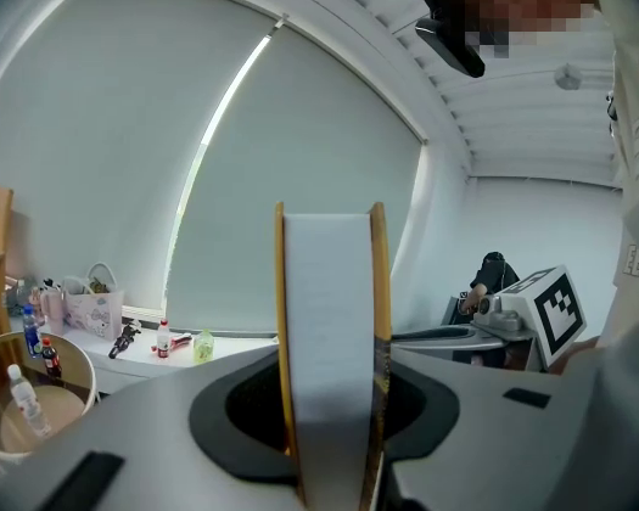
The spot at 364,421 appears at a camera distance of 0.07 m.
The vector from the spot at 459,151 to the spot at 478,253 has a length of 1.34 m.
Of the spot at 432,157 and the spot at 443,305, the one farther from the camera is the spot at 443,305.
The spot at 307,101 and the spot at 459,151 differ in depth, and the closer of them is the spot at 307,101.
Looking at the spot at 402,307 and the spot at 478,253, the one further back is the spot at 478,253.
